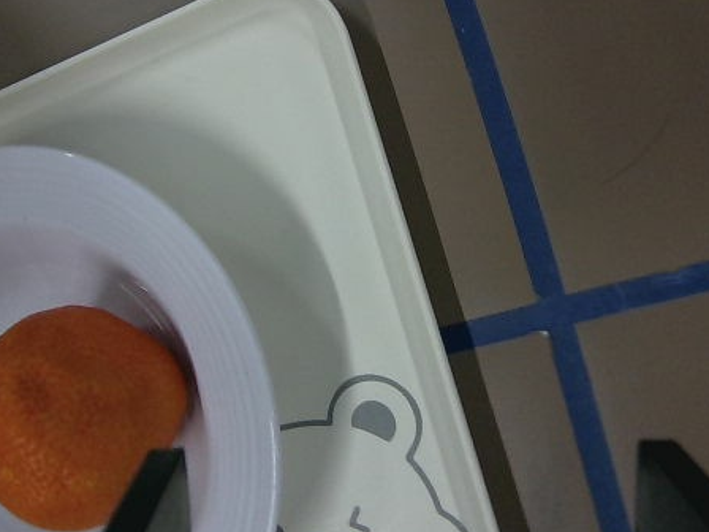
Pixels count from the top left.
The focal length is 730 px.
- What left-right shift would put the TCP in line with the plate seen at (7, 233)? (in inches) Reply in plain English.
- I need to move sideways to line up with the plate seen at (7, 233), and the move is 5.6 in to the left.
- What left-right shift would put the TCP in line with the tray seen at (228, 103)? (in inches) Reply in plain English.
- I need to move sideways to line up with the tray seen at (228, 103), and the move is 2.4 in to the left.
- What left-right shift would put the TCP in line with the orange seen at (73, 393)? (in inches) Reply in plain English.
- I need to move sideways to line up with the orange seen at (73, 393), and the move is 4.0 in to the left.
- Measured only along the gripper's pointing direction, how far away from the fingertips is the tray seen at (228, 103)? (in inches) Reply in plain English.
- Looking down the gripper's axis, the fingertips are behind the tray seen at (228, 103) by 5.0 in.
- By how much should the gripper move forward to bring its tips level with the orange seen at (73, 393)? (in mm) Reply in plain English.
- Measured along the approach axis, the fingertips are short of the orange seen at (73, 393) by 74 mm.
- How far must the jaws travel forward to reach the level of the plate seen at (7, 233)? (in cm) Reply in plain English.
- Looking down the gripper's axis, the fingertips are behind the plate seen at (7, 233) by 11.9 cm.
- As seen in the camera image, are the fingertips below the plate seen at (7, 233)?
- Yes.
